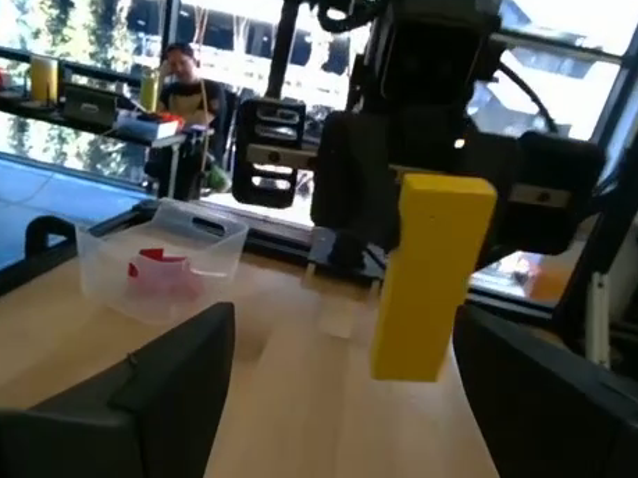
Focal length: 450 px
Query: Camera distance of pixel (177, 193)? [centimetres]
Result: Roughly 253.1 cm from the viewpoint.
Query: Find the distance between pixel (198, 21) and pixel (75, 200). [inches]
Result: They're about 61.3 in apart.
